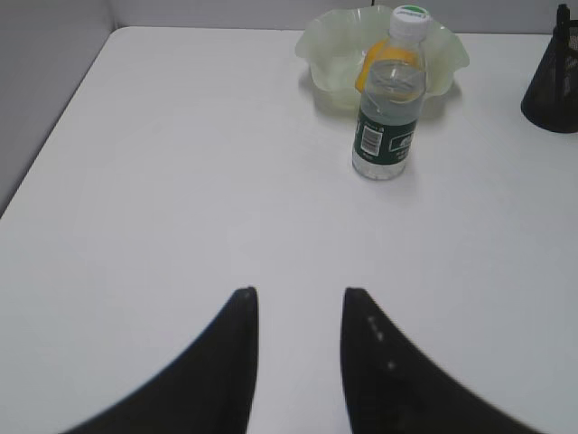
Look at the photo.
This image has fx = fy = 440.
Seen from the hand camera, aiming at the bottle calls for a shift up.
